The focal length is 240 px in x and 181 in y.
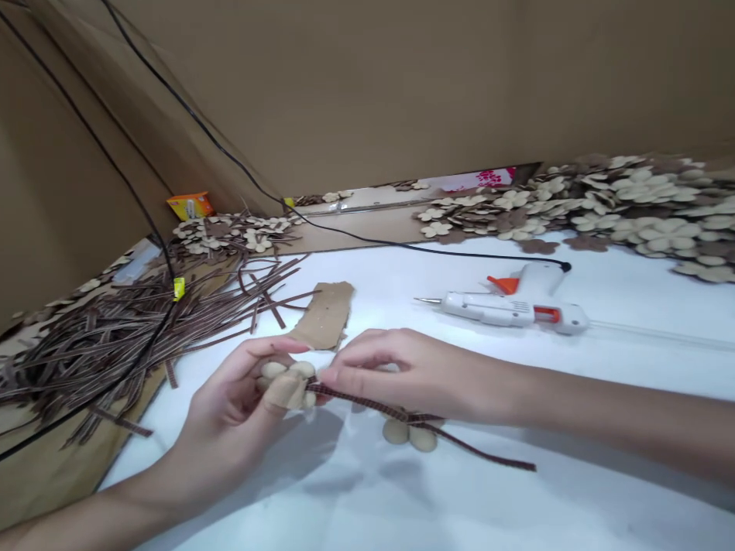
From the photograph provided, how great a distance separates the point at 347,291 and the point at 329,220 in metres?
0.269

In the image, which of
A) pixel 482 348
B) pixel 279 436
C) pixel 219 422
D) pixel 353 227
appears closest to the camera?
pixel 219 422

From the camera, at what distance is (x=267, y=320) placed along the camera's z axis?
0.287 meters

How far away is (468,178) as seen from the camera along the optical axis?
563mm

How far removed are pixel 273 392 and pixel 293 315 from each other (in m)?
0.156

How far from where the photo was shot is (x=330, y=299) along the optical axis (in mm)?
303

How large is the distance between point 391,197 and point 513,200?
10.03 inches

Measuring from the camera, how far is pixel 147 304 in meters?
0.300

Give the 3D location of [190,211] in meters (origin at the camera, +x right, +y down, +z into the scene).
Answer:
(-0.369, -0.179, 0.462)

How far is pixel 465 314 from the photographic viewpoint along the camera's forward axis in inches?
10.23

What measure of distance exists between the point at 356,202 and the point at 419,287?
14.82 inches

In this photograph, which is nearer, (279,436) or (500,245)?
(279,436)

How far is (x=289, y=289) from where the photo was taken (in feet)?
1.088

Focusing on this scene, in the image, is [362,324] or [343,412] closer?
[343,412]

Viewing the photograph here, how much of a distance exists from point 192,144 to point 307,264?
363 mm

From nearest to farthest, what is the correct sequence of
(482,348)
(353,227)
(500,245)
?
(482,348), (500,245), (353,227)

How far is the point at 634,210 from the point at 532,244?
0.469ft

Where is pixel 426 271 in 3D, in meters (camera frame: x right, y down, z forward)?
(0.077, -0.008, 0.345)

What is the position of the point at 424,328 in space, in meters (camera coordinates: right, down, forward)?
(0.056, 0.071, 0.262)

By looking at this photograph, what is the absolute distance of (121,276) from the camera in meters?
0.383

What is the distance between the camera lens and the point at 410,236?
1.388 feet

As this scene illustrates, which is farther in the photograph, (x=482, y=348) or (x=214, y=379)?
(x=482, y=348)

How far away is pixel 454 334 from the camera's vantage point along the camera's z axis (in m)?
0.252
